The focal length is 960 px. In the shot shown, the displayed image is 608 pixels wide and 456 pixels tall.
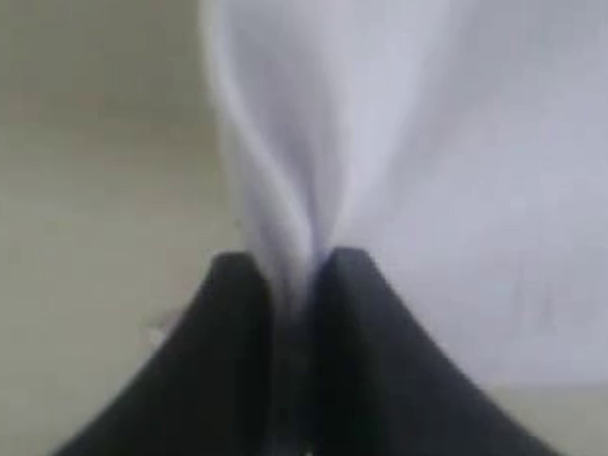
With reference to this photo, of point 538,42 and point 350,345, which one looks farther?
point 538,42

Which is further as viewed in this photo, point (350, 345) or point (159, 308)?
point (159, 308)

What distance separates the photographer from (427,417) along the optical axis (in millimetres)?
84

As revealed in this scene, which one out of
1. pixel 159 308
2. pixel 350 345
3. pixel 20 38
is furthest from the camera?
pixel 159 308

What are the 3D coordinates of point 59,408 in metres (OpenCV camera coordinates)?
(-0.047, 0.035, 0.191)

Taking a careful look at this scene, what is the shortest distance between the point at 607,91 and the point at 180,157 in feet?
0.250

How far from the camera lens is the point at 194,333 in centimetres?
10.5

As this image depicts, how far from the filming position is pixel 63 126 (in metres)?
0.157

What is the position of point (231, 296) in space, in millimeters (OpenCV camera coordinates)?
(-9, 8, 116)

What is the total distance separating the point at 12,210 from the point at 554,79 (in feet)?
0.312

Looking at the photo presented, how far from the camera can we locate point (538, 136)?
0.556ft

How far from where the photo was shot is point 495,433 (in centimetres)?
8.2

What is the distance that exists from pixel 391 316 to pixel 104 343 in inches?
3.70

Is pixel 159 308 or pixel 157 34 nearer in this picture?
pixel 157 34

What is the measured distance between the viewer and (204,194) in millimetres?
173

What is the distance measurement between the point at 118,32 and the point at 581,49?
0.078 m

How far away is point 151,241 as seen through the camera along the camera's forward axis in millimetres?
175

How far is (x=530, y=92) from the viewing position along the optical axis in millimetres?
165

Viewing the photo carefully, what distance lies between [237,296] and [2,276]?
0.230 feet

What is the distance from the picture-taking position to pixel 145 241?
0.175 metres

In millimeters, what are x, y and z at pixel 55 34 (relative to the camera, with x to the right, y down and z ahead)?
(-39, -30, 147)

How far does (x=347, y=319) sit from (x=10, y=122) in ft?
0.247

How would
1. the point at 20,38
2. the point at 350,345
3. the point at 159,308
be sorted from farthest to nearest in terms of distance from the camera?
the point at 159,308, the point at 20,38, the point at 350,345
